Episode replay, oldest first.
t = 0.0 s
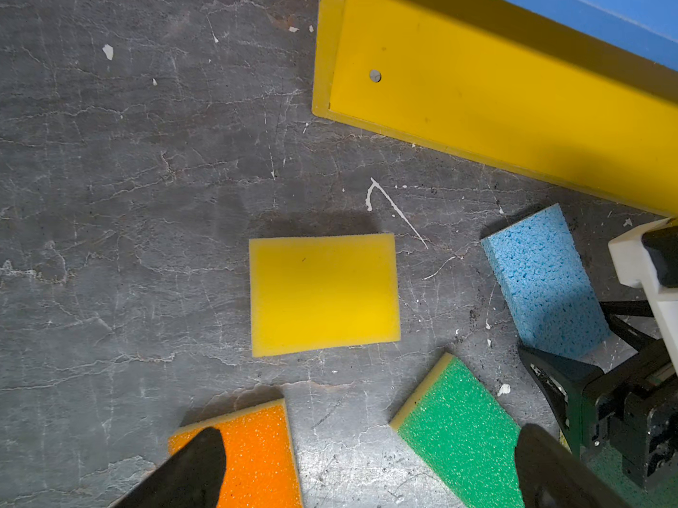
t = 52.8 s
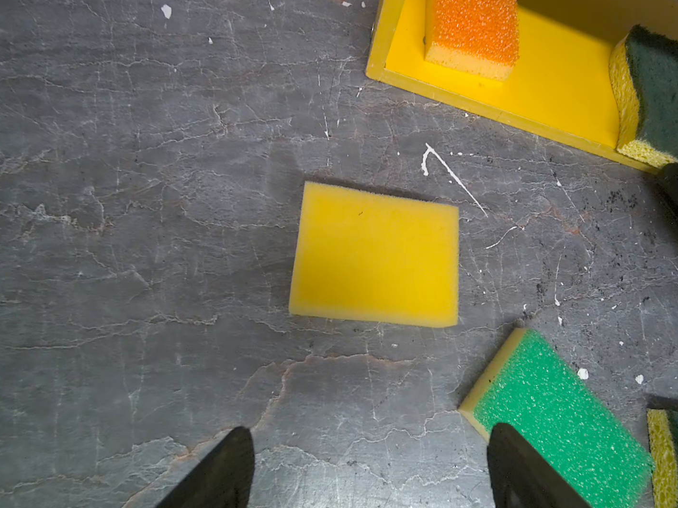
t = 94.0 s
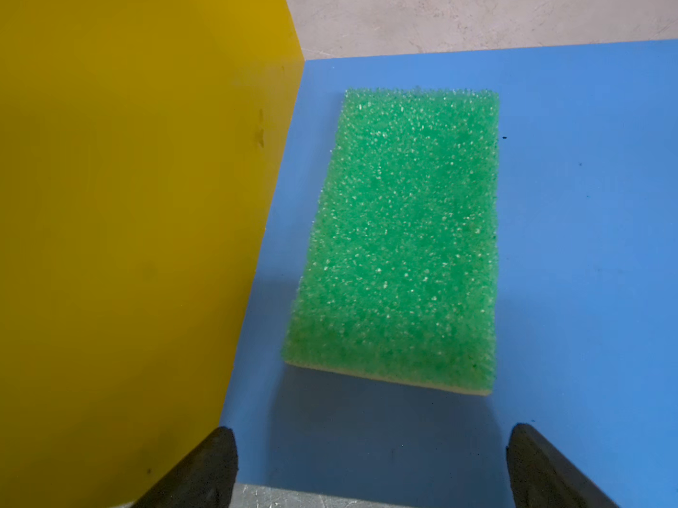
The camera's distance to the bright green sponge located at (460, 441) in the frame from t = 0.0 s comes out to 235 millimeters.
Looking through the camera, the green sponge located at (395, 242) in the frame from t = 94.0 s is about 113 millimeters away.
